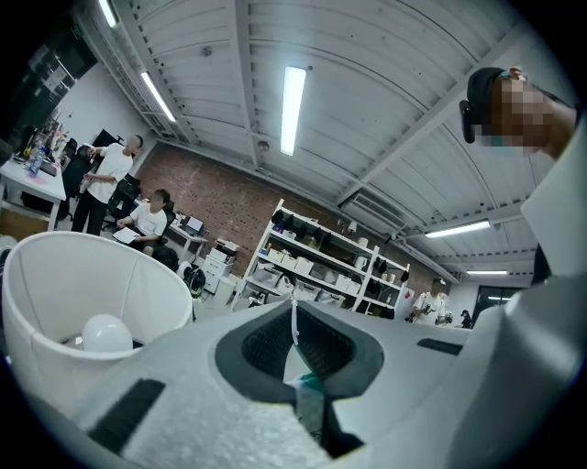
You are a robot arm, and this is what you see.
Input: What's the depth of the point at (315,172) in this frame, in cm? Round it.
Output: 268
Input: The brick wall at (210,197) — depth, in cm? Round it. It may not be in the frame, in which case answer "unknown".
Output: 280
